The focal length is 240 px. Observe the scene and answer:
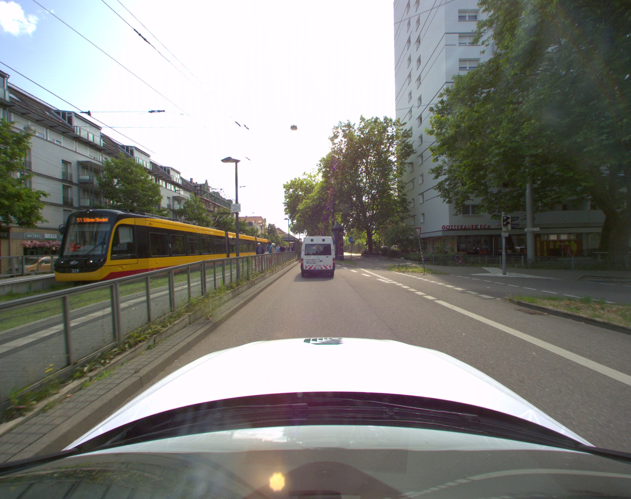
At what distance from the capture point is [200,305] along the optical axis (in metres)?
4.92

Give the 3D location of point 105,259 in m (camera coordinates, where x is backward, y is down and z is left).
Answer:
(-9.94, 0.46, 9.02)

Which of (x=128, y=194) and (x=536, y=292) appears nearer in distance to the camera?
(x=536, y=292)

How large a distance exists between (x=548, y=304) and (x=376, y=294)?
4.38m

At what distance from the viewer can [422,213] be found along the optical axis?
34.1 meters

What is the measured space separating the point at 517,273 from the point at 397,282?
827 cm

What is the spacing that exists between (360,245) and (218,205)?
40084mm

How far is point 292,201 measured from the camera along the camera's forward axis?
4812 cm

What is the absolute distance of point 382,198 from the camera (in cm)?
3306

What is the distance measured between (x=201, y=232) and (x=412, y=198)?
31.2m

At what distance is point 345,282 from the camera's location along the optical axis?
1153cm

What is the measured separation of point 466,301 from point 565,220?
1221 inches

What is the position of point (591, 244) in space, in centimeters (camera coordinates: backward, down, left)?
(-2702, -46, -3104)

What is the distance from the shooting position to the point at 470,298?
7265mm

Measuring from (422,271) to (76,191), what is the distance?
38553mm

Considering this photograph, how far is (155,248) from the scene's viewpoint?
12.7m

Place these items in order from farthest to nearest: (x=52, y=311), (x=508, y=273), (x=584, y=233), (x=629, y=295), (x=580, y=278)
(x=584, y=233) > (x=508, y=273) > (x=580, y=278) > (x=629, y=295) > (x=52, y=311)

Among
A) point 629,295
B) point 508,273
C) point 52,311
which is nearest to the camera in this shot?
point 52,311

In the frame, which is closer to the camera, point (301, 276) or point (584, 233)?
point (301, 276)

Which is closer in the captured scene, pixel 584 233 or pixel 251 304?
pixel 251 304

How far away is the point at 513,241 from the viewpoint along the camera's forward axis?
30261 millimetres

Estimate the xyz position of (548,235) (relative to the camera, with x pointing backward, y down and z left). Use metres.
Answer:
(-27.25, -1.45, -26.42)

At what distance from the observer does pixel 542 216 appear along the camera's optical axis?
2662 centimetres
